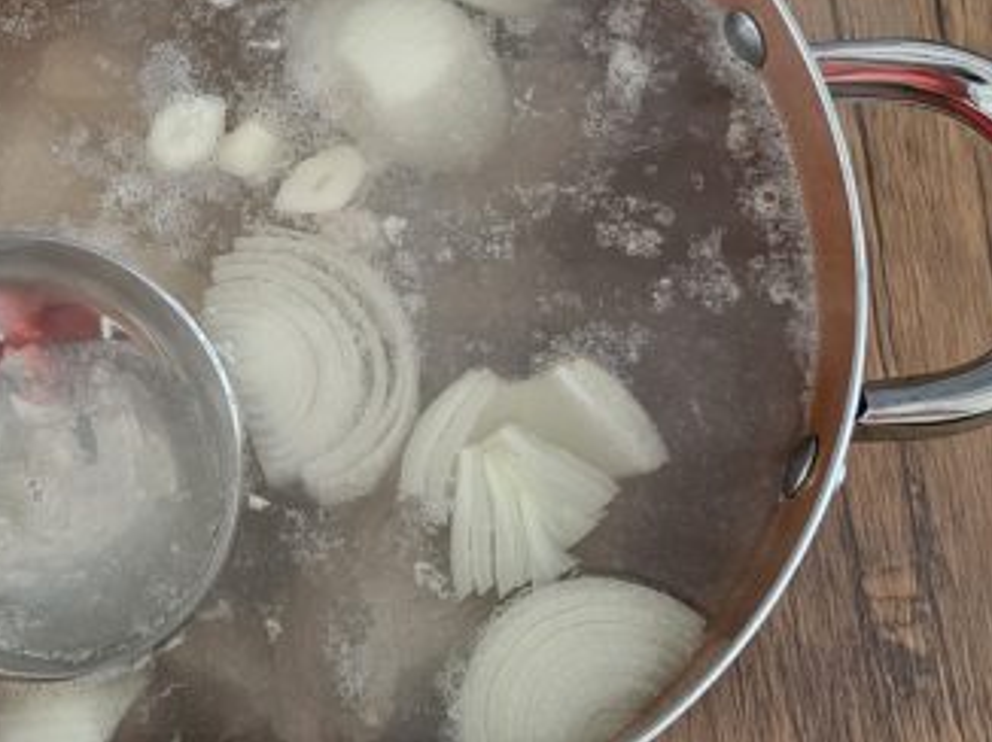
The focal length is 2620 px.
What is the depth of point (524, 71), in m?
0.67
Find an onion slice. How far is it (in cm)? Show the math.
Pixel: (314, 360)
Edge pixels: (266, 229), (363, 494)
Size in the image = √((363 − 266)² + (494 − 229)²) = 282 px
Actual size ≈ 6.9 cm
Depth = focal length × actual size / size in the image = 2620 × 6.9 / 282 = 64.1 cm
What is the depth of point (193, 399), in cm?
62.9
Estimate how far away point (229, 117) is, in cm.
66.8
